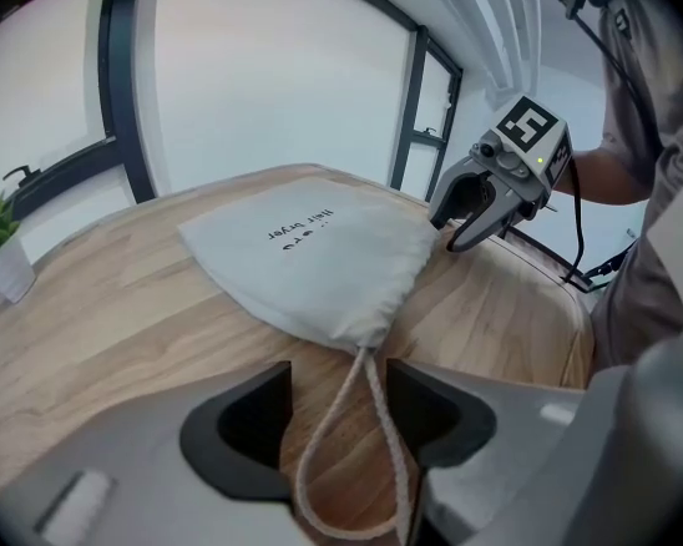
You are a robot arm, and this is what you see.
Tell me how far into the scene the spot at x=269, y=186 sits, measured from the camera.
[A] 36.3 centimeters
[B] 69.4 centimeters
A
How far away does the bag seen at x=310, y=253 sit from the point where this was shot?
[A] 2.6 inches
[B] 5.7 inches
B
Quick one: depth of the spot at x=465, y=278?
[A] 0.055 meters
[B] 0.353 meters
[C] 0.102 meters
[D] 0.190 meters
D
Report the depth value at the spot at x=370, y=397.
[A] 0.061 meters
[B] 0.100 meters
B
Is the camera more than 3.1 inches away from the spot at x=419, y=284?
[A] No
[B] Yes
B
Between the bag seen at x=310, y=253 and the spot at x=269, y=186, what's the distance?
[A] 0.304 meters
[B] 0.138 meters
A
